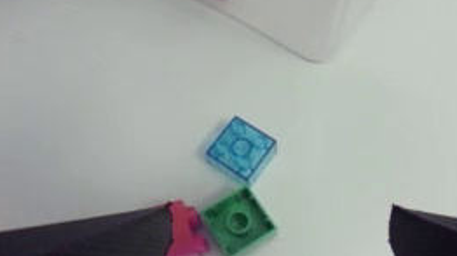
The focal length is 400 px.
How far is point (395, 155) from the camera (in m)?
0.256
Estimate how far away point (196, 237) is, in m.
0.201
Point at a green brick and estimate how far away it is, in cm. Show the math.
Location: (241, 227)
Opposite edges: (223, 199), (253, 246)
Size in the image = sqrt((253 - 223)**2 + (246 - 199)**2) = 56 px
True size ~ 3.2 cm
Depth = focal length * true size / size in the image = 400 * 3.2 / 56 = 22.9 cm
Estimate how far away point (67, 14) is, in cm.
31.1
